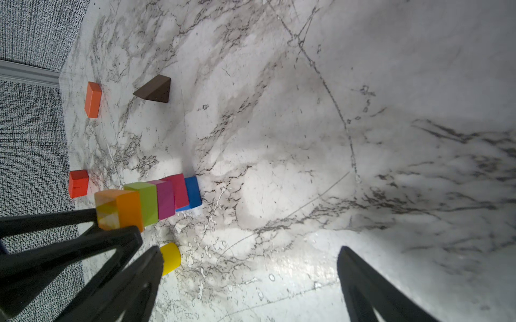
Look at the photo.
pointing line of jaws within 3 cm of the tower
No
In which lateral direction, left or right, does the orange slab sit relative to the gripper? Tell me briefly.
The orange slab? left.
Which gripper-frame move puts the fingers right at the yellow cylinder? Tell me briefly.
Travel 9.4 cm to the left, 11.1 cm down and 7.9 cm forward.
Advance the TCP 48 cm along its approach direction: would it remain short of the orange slab?
No
how far ahead along the gripper direction is the dark brown wedge
Tell me briefly.
15.0 cm forward.
